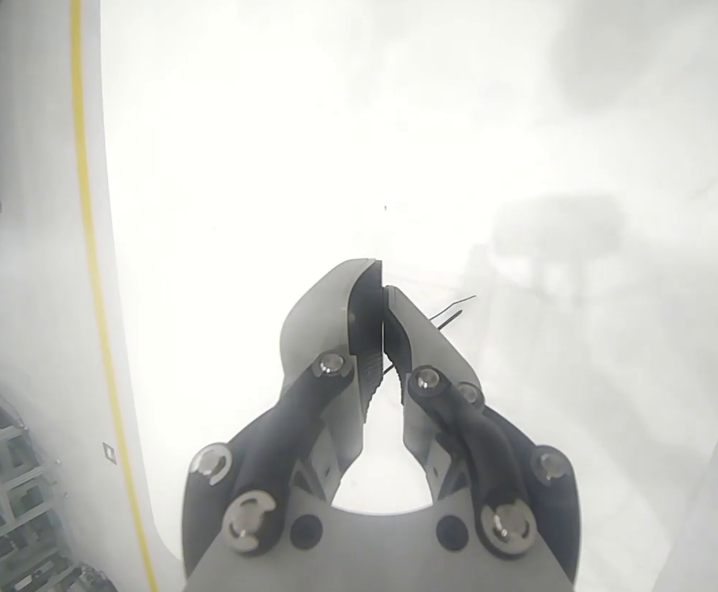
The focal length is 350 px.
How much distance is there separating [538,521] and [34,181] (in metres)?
2.73

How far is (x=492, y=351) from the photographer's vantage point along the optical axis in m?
0.23

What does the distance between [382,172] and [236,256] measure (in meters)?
0.17

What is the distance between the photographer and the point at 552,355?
216mm

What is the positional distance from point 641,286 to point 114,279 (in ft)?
6.66

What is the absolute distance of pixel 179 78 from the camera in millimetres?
329

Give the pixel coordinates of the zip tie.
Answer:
(457, 313)

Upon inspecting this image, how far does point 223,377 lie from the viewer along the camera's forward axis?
0.39 metres

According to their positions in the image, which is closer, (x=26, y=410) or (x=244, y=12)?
(x=244, y=12)

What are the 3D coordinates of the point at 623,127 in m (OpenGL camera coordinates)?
(0.147, 0.094, -0.175)

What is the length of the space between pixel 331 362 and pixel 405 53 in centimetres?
22.7

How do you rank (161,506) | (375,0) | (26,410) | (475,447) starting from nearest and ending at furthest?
1. (475,447)
2. (375,0)
3. (161,506)
4. (26,410)

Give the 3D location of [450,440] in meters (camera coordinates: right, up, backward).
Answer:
(0.022, -0.034, -0.080)

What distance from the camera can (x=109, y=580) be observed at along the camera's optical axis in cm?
287.0

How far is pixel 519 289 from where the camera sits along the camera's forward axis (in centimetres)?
21.9

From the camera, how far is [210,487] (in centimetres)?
7.1

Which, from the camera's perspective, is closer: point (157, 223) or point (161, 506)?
point (157, 223)

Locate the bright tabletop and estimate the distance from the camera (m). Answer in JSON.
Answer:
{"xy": [296, 94], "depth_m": 0.272}

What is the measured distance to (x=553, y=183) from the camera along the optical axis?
0.20 meters
